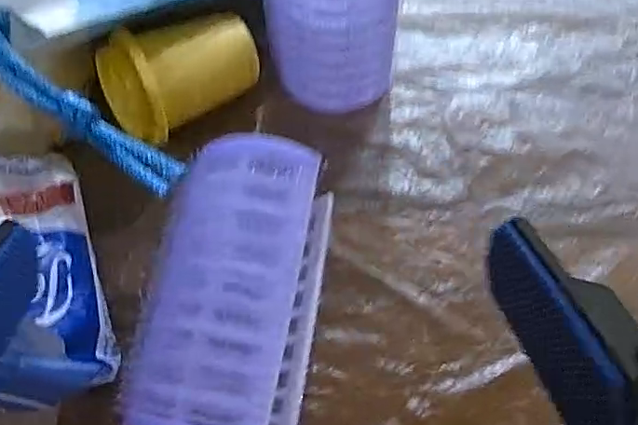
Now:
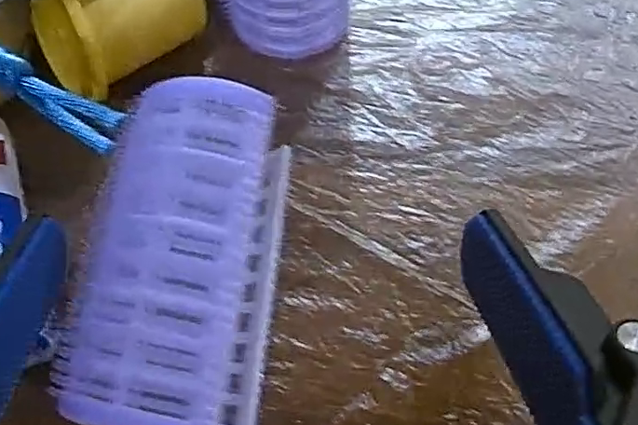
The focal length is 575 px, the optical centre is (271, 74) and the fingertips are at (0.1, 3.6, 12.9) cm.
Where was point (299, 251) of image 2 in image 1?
[337, 290]
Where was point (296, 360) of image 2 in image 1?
[332, 386]
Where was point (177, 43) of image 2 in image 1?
[232, 96]
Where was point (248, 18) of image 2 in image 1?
[297, 75]
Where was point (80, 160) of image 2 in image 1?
[140, 201]
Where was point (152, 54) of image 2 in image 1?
[209, 105]
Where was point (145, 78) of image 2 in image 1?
[204, 131]
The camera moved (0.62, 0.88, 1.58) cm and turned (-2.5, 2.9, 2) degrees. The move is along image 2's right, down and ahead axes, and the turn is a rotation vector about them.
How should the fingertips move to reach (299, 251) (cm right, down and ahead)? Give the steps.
In image 1: (337, 290)
Lens distortion: too large to triangulate
Estimated depth ≈ 14.4 cm
Right of the camera ≈ 0.7 cm
Down from the camera ≈ 4.6 cm
Offset = (right, down, depth) - fingertips = (0.7, 4.6, 14.4) - (0.1, 3.6, 12.9) = (0.6, 1.0, 1.5) cm
Would closing now pinch that exact spot? maybe
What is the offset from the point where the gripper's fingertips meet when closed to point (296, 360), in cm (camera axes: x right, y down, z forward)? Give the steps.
In image 1: (332, 386)
Lens distortion: too large to triangulate
Estimated depth ≈ 12.7 cm
Right of the camera ≈ 0.6 cm
Down from the camera ≈ 6.9 cm
Offset = (right, down, depth) - fingertips = (0.6, 6.9, 12.7) - (0.1, 3.6, 12.9) = (0.5, 3.3, -0.2) cm
Would closing now pinch that exact spot? no
